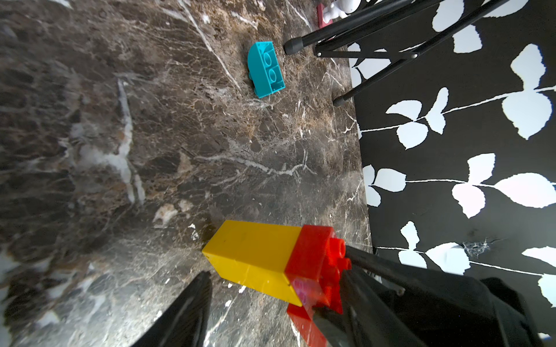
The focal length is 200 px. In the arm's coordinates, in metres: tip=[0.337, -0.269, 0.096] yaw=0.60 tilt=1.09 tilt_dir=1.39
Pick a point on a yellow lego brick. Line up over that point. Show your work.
Yellow lego brick: at (248, 251)
Going straight down, the gripper lands at: (185, 258)
Offset right in the image ≈ 0.015 m
Offset up in the image ≈ 0.006 m
Image right, in the arm's axes = (cos(yaw), sin(yaw)) = (cos(0.60), sin(0.60)) = (0.825, 0.565)
Image up, in the arm's axes = (-sin(yaw), cos(yaw)) = (-0.565, 0.825)
Move = offset right * image right + offset up * image up = 0.015 * (0.825, 0.565) + 0.006 * (-0.565, 0.825) = (0.009, 0.013) m
New position = tip + move = (0.337, -0.269) + (0.009, 0.013) = (0.346, -0.256) m
Distance to move = sqrt(0.009^2 + 0.013^2) = 0.016 m
Lined up before moving (within 0.02 m)? 0.016 < 0.02, so yes
